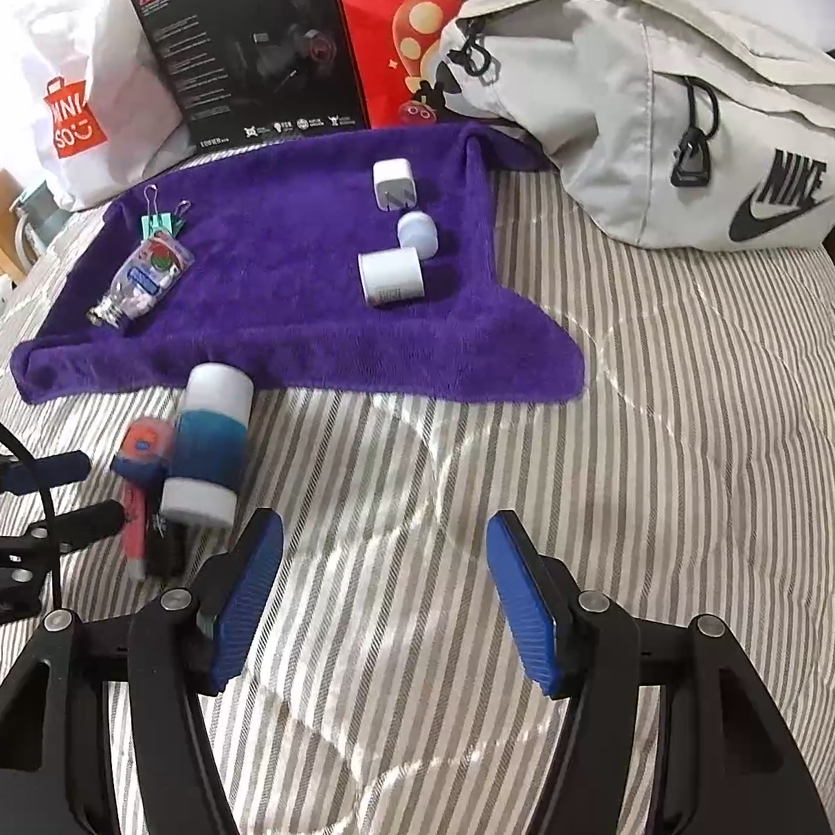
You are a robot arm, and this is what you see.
Turning the picture 90 degrees clockwise into portrait, which half would hold the white shopping bag at (103, 107), the bottom or top?
Top.
Turned upside down by a half turn, would the image show the white shopping bag at (103, 107) in its left half?
No.
Say the grey Nike bag at (687, 123) is blown rightward. Does it drift toward the middle or the edge of the image?
The edge.
